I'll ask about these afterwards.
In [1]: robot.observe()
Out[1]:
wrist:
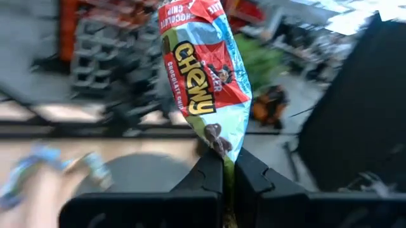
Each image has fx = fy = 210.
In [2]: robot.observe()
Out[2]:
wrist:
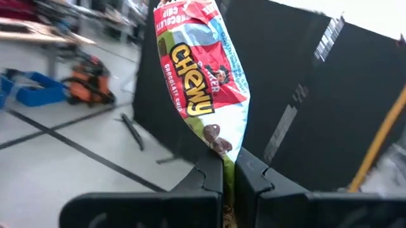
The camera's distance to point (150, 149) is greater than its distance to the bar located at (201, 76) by 2.2 m.
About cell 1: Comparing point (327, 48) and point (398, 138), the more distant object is point (327, 48).
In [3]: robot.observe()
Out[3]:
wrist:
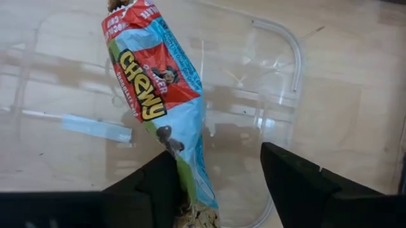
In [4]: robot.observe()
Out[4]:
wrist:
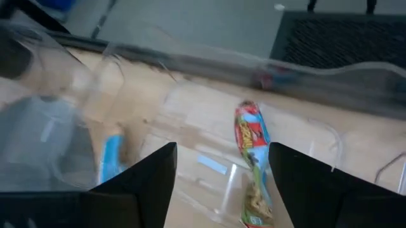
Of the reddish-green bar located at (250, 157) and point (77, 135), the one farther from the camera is point (77, 135).
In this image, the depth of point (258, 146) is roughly 0.2 m.
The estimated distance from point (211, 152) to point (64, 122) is 0.3 m.
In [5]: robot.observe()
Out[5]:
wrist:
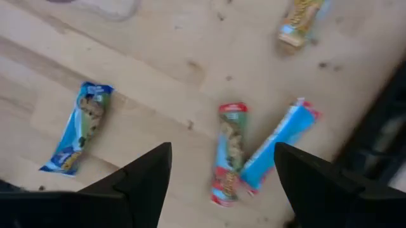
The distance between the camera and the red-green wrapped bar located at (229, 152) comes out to 0.3 m.
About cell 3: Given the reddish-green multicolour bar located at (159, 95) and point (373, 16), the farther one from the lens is point (373, 16).
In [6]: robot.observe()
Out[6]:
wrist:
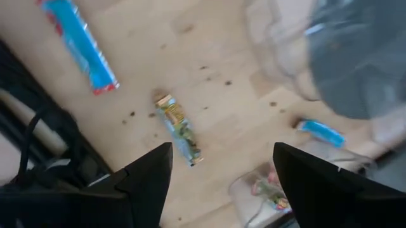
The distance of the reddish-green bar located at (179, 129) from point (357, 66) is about 0.4 m.
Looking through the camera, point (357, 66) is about 0.4 m away.
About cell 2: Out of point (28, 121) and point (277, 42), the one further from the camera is point (28, 121).
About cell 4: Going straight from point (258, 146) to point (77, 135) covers 0.3 m.
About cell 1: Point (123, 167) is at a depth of 0.6 m.
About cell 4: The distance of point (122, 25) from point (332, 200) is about 1.9 m.
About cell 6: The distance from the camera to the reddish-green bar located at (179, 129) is 0.3 m.
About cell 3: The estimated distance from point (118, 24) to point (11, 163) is 0.1 m.
